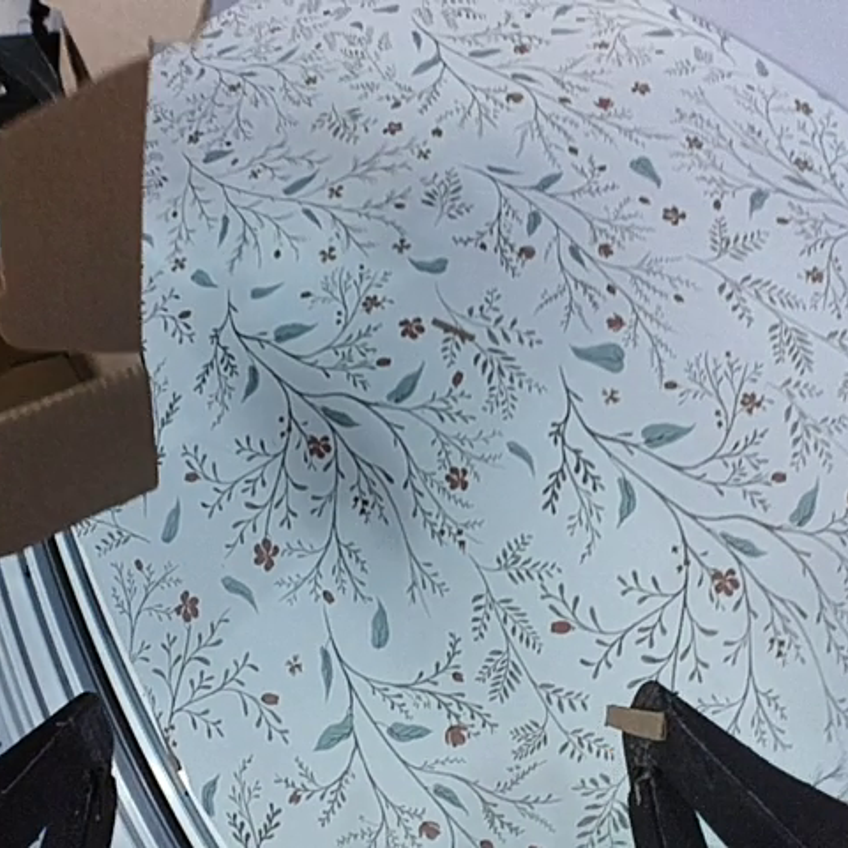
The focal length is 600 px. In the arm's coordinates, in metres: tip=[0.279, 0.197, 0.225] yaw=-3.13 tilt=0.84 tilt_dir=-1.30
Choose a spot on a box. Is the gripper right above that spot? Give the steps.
Box: pixel (2, 384)
Going straight down, the gripper lands at: (491, 668)
Error right in the picture ≈ -0.174 m
Error up in the picture ≈ 0.116 m
Picture right, in the arm's axes = (cos(yaw), sin(yaw)) = (cos(-3.13), sin(-3.13)) = (-1.000, -0.012)
Picture up, in the arm's axes = (-sin(yaw), cos(yaw)) = (0.012, -1.000)
Move = error right * picture right + error up * picture up = -0.174 * (-1.000, -0.012) + 0.116 * (0.012, -1.000) = (0.175, -0.114) m
New position = tip + move = (0.279, 0.197) + (0.175, -0.114) = (0.454, 0.083) m
Distance to move = sqrt(0.175^2 + (-0.114)^2) = 0.209 m
Lined up (within 0.02 m)? 0.209 >= 0.02, so no
